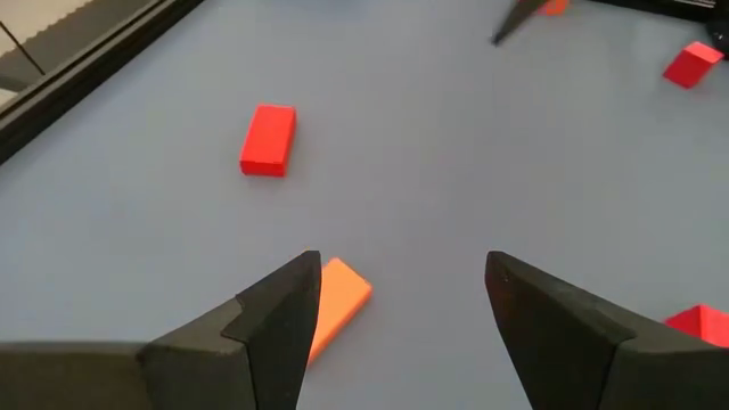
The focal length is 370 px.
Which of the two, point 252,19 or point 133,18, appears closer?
point 133,18

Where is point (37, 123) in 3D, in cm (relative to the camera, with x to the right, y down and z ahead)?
(-24.6, -6.3, 27.2)

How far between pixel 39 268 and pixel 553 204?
338 millimetres

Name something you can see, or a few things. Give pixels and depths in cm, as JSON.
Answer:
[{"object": "block", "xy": [340, 298], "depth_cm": 20.1}]

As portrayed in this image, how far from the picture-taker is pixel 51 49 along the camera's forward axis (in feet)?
5.527

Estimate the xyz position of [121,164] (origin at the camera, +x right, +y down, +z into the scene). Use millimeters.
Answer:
(-177, -32, 263)

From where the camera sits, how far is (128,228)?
9.15 inches

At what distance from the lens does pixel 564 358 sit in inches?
2.73

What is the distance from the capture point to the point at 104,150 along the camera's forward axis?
269 mm

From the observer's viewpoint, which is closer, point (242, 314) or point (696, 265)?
point (242, 314)

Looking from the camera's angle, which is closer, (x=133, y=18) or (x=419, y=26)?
(x=133, y=18)

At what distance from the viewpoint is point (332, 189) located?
265 millimetres

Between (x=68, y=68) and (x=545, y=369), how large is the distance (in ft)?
1.259

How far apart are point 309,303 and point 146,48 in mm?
367

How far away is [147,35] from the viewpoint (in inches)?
13.75

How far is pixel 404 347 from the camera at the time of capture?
0.203 metres

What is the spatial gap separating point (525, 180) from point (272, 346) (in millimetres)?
262

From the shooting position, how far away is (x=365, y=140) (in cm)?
29.8
